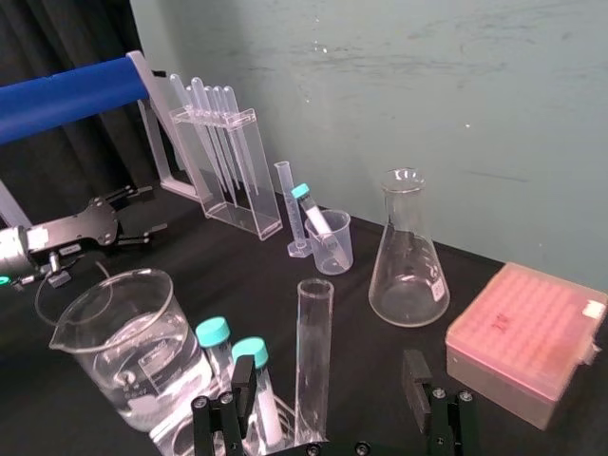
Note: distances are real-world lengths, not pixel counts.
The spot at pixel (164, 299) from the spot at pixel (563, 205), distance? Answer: around 62 cm
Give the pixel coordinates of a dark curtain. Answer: (56, 33)
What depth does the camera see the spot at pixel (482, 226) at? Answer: around 74 cm
